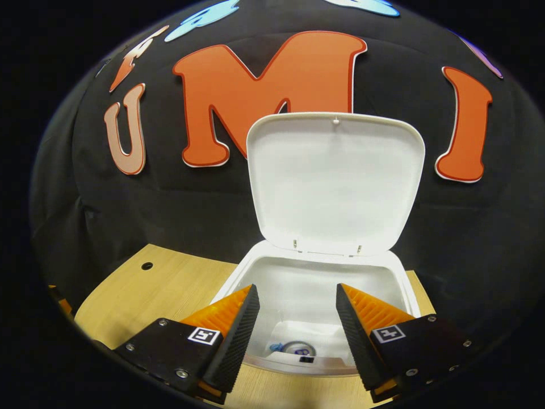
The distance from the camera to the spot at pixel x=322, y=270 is 23 cm.
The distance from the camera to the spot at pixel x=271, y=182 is 20 cm.
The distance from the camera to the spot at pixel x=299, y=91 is 22 cm.
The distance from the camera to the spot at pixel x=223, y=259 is 58 cm.
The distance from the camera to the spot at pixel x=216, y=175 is 35 cm.
